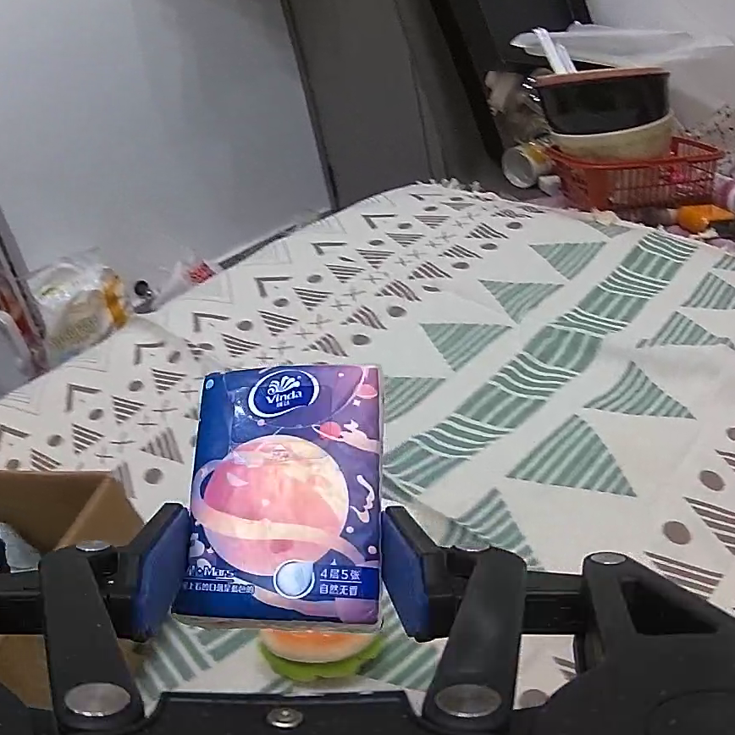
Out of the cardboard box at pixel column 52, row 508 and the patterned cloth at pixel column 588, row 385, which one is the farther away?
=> The patterned cloth
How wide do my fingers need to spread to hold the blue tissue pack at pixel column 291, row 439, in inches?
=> Approx. 1.7 inches
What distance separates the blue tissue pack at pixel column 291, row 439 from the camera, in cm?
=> Approx. 14.6 centimetres
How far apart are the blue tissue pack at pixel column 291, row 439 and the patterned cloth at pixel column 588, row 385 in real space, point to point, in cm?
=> Approx. 33.6 centimetres
